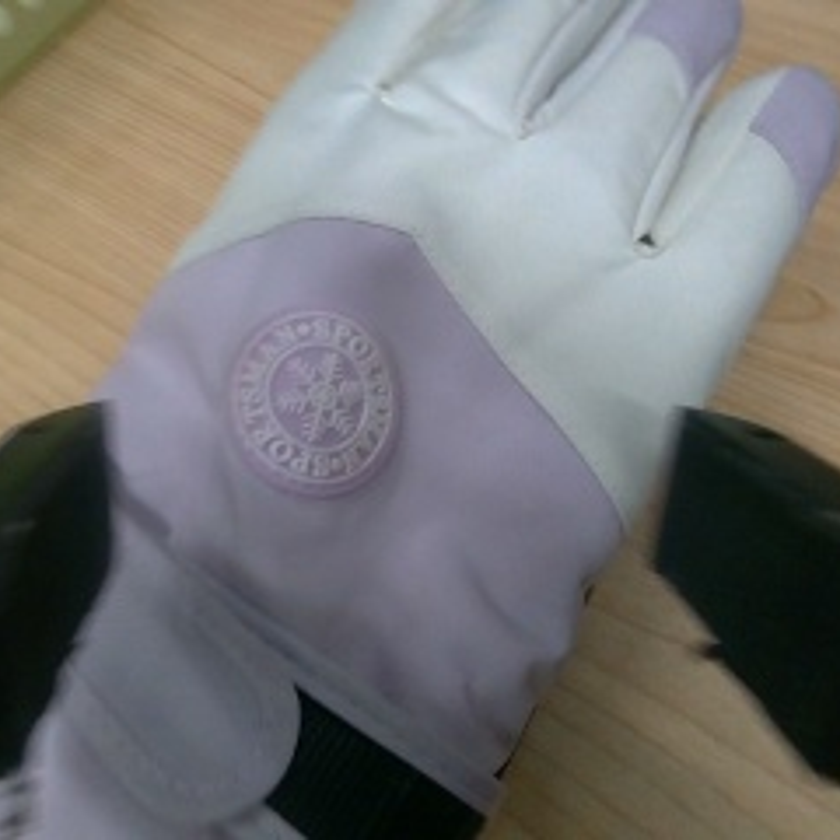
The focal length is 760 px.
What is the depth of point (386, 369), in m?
0.12
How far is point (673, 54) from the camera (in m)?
0.14
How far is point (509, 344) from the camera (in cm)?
12.4
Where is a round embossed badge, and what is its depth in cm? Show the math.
Position in the image: (316, 404)
Endpoints: (313, 313), (313, 488)
Size in pixels = 488 − 313 = 175 px
True size ≈ 2.8 cm
Depth = focal length × true size / size in pixels = 760 × 2.8 / 175 = 12.2 cm
